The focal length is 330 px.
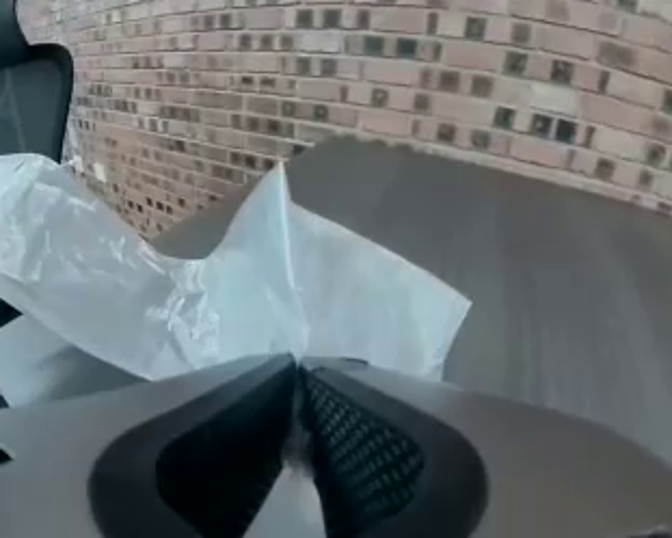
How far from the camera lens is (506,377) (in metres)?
0.25

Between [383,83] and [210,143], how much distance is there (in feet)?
1.95

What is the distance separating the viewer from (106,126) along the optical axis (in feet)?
3.62

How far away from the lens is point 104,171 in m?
1.27

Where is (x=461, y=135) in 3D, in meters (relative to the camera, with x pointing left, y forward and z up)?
(-0.285, 0.657, 0.284)

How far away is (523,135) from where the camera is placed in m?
0.61

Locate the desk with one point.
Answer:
[640,299]

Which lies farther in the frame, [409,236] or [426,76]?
[426,76]

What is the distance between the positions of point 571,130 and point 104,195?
1.86m

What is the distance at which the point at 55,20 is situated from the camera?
0.90 meters

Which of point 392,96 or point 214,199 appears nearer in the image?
point 392,96

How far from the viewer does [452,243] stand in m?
0.41

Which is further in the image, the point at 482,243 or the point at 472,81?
the point at 472,81

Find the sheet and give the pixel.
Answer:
[189,264]

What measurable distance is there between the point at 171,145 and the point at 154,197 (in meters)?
0.29

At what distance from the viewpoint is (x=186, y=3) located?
0.68 m

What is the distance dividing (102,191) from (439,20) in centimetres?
164.6

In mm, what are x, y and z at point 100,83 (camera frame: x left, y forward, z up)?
(989, 986, 739)

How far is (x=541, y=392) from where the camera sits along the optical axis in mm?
241
